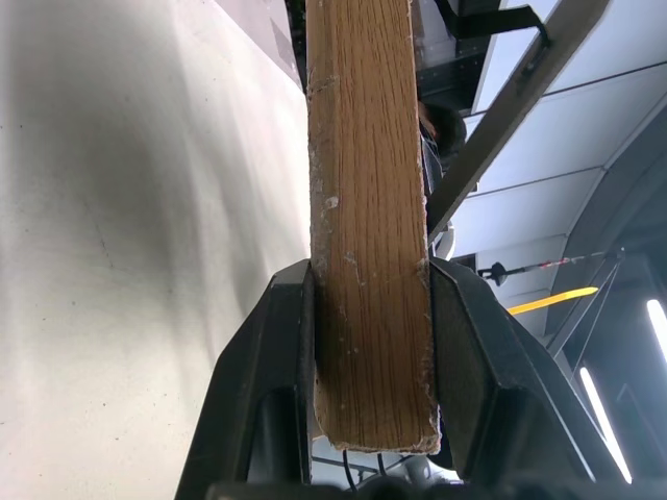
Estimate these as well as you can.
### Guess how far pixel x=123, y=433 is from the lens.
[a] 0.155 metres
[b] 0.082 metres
[a]

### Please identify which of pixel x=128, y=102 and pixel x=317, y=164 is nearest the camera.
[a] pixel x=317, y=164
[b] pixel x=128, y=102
[a]

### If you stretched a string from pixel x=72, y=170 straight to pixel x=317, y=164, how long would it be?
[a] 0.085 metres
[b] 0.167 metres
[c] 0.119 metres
[c]

